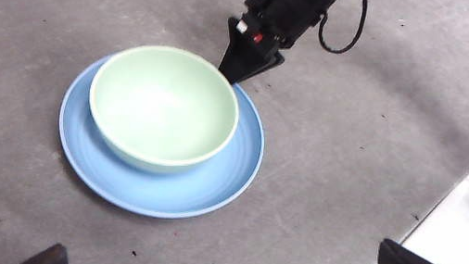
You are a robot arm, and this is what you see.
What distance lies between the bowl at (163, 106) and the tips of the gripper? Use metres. 0.359 metres
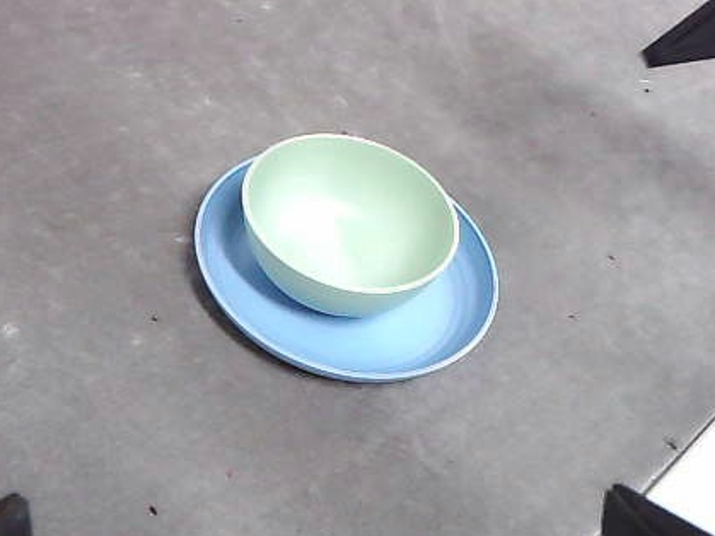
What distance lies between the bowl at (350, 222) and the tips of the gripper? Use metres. 0.419 metres
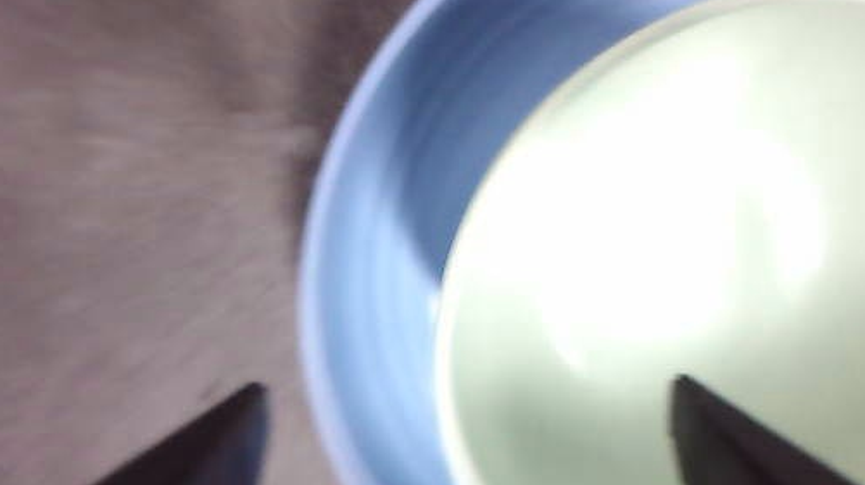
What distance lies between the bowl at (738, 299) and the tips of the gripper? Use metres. 0.108 metres
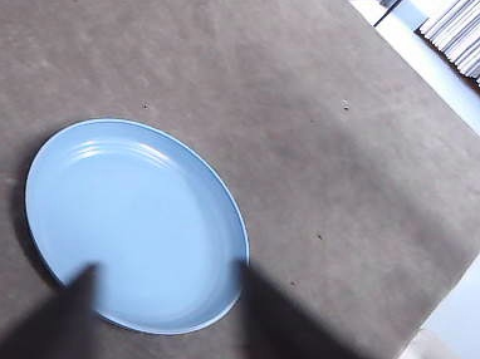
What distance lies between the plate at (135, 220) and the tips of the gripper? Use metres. 0.358 metres
